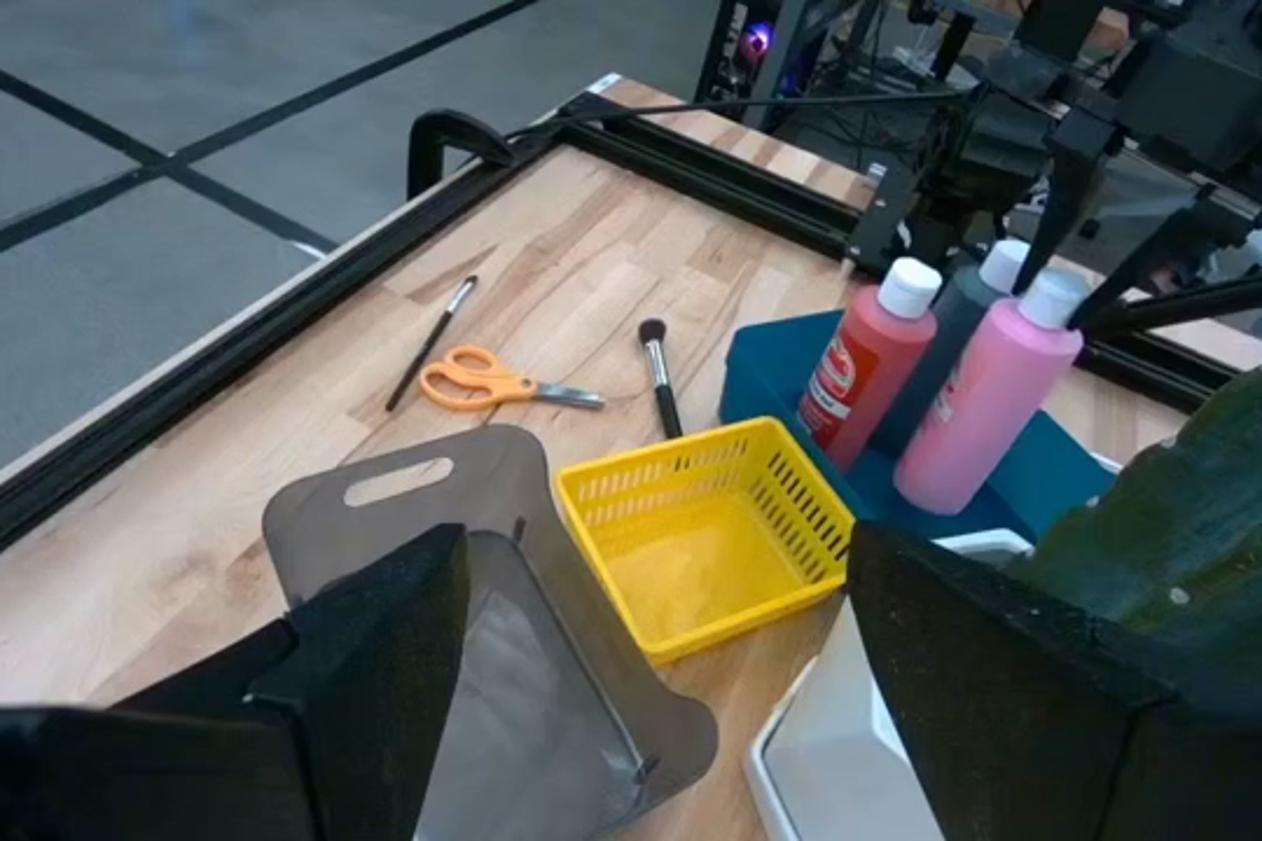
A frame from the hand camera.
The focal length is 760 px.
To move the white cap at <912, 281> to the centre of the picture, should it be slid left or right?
left
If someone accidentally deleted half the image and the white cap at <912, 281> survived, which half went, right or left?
left
